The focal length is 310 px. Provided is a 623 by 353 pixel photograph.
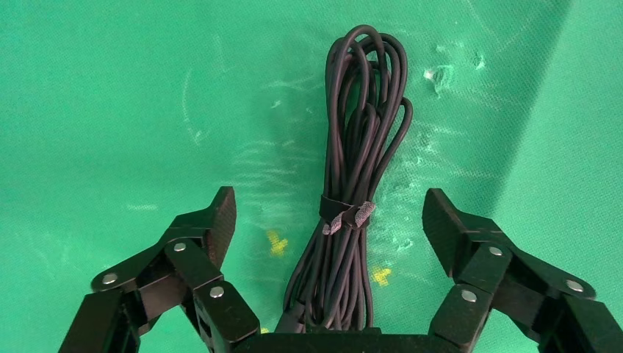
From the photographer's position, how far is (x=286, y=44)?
0.480 feet

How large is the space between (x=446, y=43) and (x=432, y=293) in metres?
0.125

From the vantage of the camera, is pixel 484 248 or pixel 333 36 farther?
pixel 333 36

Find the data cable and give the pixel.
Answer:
(353, 191)

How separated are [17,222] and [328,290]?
0.542ft

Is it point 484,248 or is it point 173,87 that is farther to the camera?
point 173,87

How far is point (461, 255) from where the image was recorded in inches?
4.73

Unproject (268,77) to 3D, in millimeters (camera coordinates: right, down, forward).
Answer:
(-18, -47, 150)

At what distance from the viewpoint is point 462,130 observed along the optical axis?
149mm

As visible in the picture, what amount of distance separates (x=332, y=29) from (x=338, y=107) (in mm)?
38

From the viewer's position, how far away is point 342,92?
0.140m

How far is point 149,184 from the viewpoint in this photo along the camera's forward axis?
0.161 meters

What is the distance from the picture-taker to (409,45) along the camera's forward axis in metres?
0.143

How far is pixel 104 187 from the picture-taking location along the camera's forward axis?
0.161 m

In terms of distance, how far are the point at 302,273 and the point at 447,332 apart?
9.1cm

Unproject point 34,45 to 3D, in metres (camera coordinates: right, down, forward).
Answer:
(-0.127, -0.060, 0.151)

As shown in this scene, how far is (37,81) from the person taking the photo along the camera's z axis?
153mm
